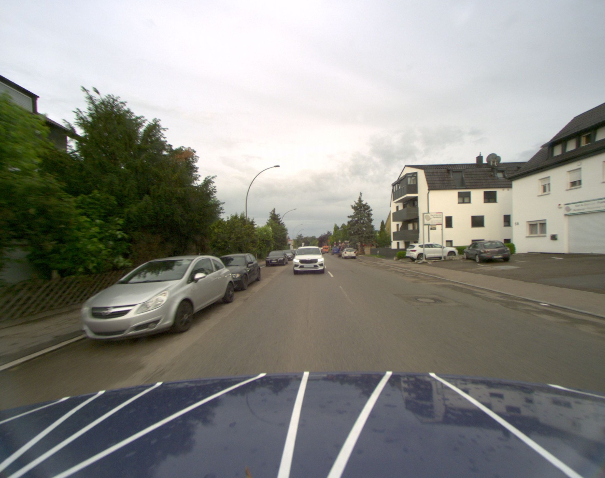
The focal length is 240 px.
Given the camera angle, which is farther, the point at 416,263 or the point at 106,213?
the point at 416,263

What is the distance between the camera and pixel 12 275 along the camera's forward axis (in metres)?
6.92

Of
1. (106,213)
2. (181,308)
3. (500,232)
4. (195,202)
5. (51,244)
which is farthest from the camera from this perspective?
(500,232)

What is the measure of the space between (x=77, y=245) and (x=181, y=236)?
5.00m

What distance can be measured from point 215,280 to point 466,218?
30.5m

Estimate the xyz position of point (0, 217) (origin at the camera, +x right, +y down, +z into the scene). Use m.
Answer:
(-6.48, -0.44, 5.42)

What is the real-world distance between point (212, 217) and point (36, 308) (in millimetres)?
6210

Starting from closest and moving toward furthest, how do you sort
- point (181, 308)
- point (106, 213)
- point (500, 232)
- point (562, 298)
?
point (181, 308) → point (562, 298) → point (106, 213) → point (500, 232)

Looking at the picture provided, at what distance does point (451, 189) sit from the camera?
28.1 meters

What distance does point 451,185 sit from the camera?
28.2m

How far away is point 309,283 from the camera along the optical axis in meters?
11.2

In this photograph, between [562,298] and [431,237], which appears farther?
[431,237]

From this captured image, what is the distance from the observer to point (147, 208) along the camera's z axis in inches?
349

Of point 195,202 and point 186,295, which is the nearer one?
point 186,295

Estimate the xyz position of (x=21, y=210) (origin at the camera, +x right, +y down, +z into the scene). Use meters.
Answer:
(-5.81, -0.58, 5.22)

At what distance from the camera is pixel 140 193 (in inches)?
381

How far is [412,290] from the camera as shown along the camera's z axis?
9194 millimetres

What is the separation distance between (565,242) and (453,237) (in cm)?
1061

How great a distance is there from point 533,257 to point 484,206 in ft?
40.9

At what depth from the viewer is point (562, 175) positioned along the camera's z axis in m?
17.8

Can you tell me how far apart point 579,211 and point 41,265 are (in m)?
28.2

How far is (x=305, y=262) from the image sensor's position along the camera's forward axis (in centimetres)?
1381

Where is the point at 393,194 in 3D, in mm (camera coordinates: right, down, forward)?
(13419, -6421, 35825)
